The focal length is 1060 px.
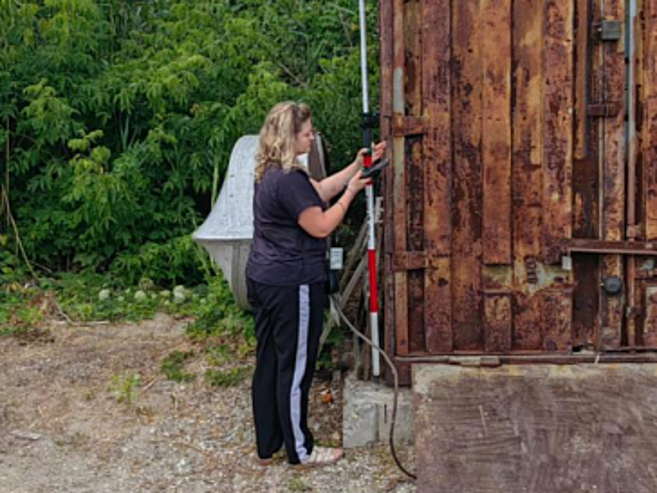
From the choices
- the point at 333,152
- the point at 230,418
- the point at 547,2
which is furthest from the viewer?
the point at 333,152

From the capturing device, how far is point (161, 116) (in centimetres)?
935

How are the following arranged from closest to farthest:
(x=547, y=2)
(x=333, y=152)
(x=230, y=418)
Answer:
(x=547, y=2) < (x=230, y=418) < (x=333, y=152)

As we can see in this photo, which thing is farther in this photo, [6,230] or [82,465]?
[6,230]

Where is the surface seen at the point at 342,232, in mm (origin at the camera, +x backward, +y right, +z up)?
(-7638, 96, 105)

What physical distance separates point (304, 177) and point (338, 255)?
2.40 feet

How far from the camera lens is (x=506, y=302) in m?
5.67

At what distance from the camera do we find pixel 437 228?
18.4 ft

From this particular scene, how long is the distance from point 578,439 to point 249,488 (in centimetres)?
166

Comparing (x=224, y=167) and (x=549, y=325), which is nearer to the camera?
(x=549, y=325)

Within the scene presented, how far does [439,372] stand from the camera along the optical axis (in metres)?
5.62

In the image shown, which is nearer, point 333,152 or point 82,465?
point 82,465

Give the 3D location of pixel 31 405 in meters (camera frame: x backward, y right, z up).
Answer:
(-6.85, -1.94, -1.03)

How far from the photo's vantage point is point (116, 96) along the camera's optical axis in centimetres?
936

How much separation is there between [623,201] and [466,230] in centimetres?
83

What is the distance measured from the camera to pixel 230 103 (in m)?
9.59

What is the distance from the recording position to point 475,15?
5418 millimetres

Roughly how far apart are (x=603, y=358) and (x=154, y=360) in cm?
337

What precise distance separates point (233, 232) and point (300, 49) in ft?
10.7

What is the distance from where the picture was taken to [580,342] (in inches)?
227

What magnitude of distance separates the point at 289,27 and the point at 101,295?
3.13 meters

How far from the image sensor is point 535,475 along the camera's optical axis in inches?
190

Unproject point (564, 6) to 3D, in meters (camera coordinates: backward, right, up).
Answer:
(-5.38, 1.20, 1.22)
